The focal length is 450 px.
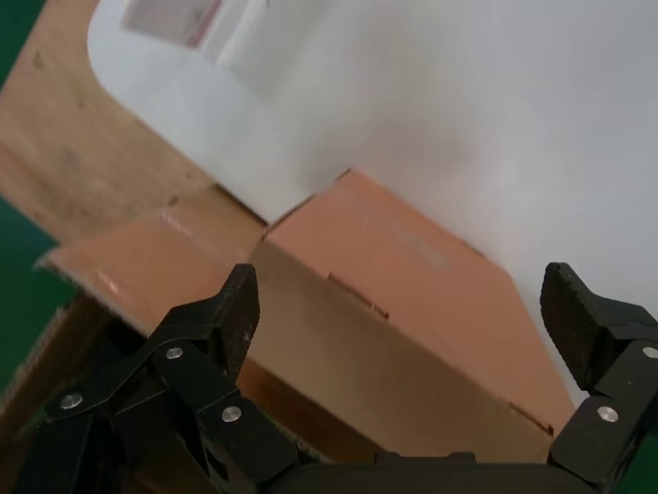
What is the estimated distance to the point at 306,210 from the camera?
24.9cm

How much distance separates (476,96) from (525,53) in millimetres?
51

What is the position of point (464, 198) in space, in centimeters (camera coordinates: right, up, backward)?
(12.5, 4.5, -40.4)

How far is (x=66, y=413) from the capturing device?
91 millimetres

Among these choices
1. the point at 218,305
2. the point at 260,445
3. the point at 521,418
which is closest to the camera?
the point at 260,445

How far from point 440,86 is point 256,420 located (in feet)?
1.15

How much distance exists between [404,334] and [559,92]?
0.940 feet

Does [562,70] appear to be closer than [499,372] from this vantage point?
No

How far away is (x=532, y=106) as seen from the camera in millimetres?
370

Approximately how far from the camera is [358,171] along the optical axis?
40.5 cm

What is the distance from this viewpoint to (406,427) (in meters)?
0.21

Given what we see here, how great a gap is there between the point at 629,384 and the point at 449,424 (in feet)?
0.43

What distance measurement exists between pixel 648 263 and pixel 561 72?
20.4 cm

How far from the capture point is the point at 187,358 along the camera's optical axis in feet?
0.35

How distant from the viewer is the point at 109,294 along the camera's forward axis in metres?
0.25

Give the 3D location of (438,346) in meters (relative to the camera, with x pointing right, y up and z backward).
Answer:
(0.052, -0.047, -0.207)

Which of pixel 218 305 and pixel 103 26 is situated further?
pixel 103 26

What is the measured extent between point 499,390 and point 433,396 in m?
0.03

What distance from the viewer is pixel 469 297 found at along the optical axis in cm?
29.4

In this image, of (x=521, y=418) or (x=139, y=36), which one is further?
(x=139, y=36)

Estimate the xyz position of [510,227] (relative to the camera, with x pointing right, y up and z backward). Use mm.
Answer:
(171, 18, -409)

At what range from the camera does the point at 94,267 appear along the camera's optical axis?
26.2 cm

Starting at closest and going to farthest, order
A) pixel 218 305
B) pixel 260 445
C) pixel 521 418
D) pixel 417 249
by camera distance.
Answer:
1. pixel 260 445
2. pixel 218 305
3. pixel 521 418
4. pixel 417 249
